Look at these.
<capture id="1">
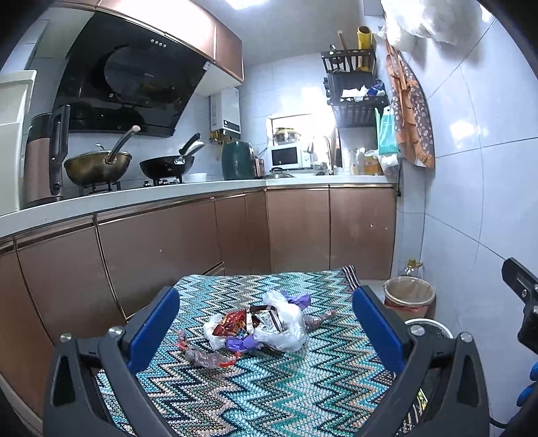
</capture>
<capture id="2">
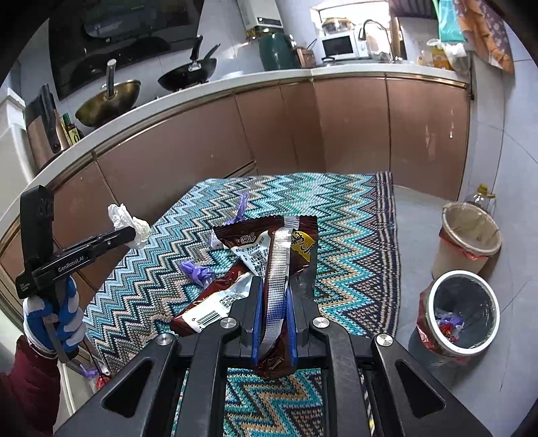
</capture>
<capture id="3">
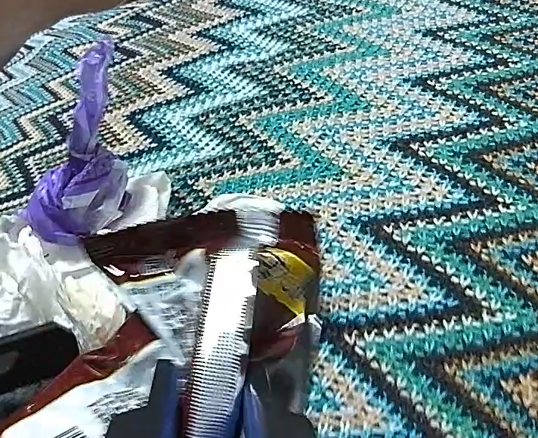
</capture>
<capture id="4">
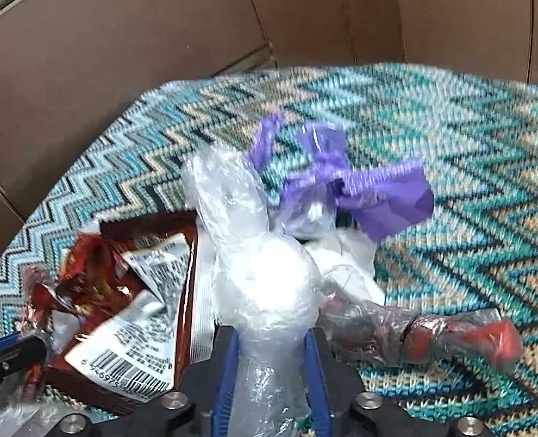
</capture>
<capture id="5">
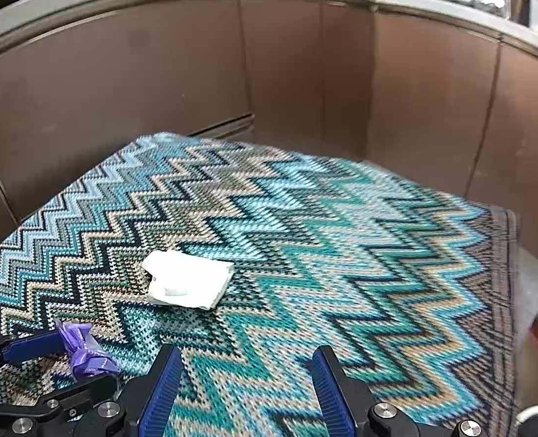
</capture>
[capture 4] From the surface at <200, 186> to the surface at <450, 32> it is 1.087 m.
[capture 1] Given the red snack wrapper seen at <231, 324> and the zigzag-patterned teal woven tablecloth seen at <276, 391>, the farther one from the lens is the red snack wrapper.
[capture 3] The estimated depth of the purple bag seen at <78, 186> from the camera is 0.168 m.
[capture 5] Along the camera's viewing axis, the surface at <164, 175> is 0.392 m out.
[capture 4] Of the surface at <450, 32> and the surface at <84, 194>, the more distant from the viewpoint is the surface at <450, 32>.
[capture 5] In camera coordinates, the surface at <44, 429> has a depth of 0.054 m.
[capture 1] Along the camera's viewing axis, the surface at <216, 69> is 1.112 m out.
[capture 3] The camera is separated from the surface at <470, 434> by 0.110 m.
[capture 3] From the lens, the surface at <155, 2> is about 0.373 m away.
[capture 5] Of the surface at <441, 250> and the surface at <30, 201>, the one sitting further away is the surface at <30, 201>.
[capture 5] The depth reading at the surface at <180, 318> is 0.217 m.
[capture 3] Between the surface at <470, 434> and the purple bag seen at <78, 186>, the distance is 0.159 m.
